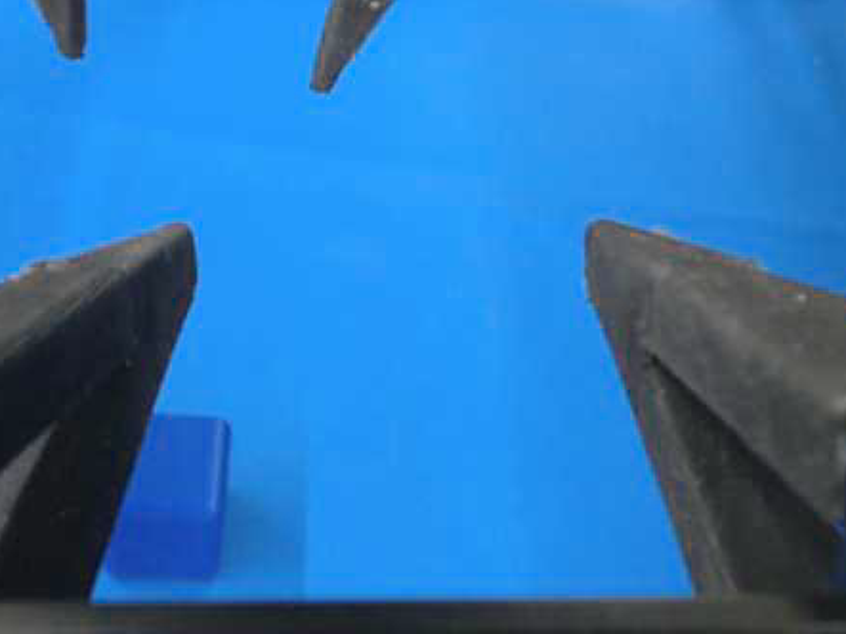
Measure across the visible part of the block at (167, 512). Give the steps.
Physical size ≈ 5.5 cm
Endpoints: (162, 579), (176, 415)
Size in the image = √((176 - 162)² + (579 - 415)²) = 165 px
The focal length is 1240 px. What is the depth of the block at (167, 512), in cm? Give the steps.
Depth = focal length · physical size / size in the image = 1240 · 5.5 / 165 = 41.3 cm
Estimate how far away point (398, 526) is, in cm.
45.4
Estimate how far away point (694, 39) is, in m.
0.749
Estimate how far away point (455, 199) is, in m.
0.602
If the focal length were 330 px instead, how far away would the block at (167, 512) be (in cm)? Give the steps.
Depth = focal length · physical size / size in the image = 330 · 5.5 / 165 = 11.0 cm
